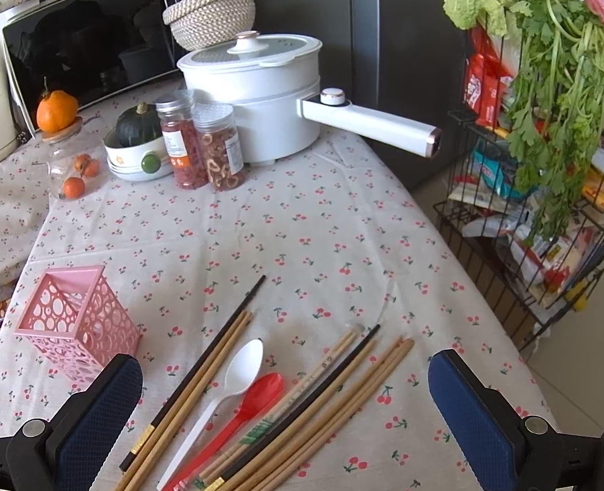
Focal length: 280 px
Operator: Find the distance between the surface at column 505, row 284 and the camera.
A. 267 millimetres
B. 87 millimetres
C. 152 millimetres
D. 468 millimetres
Robot: D
Operator: Taking depth into account, what's the distance between the surface at column 200, row 425 and the surface at column 14, row 398?
A. 239 millimetres
B. 33 millimetres
C. 124 millimetres
D. 64 millimetres
Robot: A
Operator: nearer the camera? the surface at column 361, row 47 or the surface at column 256, row 245
A. the surface at column 361, row 47
B. the surface at column 256, row 245
Robot: B
Operator: How far off is the surface at column 200, row 425 from whoever took this picture?
A. 238 millimetres
B. 125 millimetres
C. 66 millimetres
Robot: A
